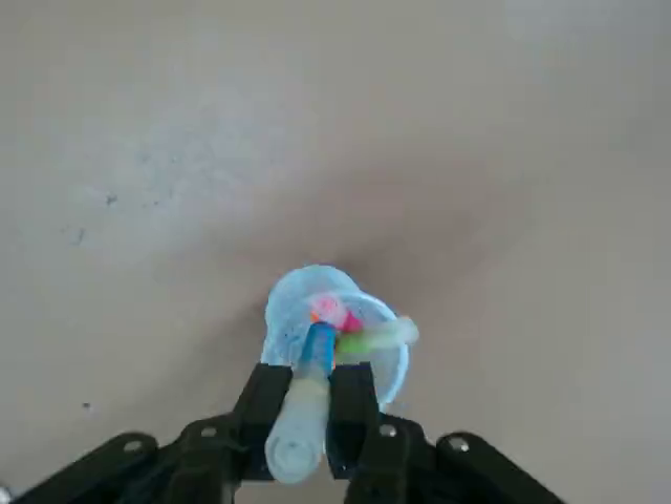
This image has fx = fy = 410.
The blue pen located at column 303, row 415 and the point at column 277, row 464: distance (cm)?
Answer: Best guess: 1.4 centimeters.
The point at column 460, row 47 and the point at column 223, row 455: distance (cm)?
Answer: Best guess: 33.3 centimeters.
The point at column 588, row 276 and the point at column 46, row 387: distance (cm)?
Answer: Best guess: 47.1 centimeters.
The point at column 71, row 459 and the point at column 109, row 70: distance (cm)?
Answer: Best guess: 29.6 centimeters.
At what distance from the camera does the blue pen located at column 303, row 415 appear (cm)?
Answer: Maybe 11.1 centimeters.
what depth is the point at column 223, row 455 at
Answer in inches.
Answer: It's about 3.7 inches away.
